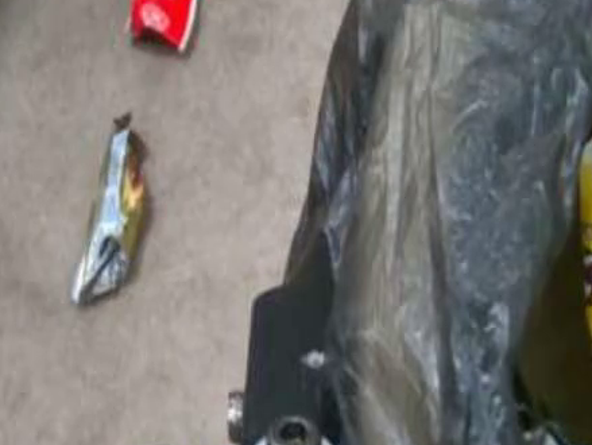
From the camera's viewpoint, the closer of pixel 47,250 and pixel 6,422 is pixel 6,422.
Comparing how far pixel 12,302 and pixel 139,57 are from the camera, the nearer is pixel 12,302.
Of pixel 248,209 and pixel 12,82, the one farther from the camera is pixel 12,82.
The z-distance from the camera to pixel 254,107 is 89.5 centimeters.
